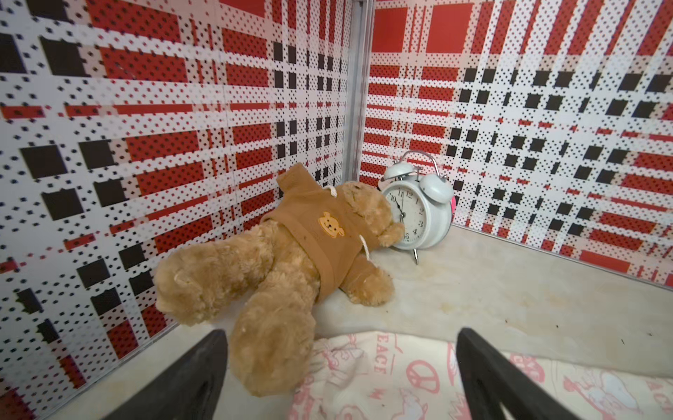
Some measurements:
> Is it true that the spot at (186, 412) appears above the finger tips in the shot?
no
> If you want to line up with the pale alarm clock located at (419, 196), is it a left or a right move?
right
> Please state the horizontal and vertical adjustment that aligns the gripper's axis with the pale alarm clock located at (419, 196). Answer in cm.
right by 11.4 cm; down by 5.2 cm
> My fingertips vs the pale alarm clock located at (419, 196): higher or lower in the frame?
lower
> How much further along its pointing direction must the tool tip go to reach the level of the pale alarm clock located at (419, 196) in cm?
24.8 cm
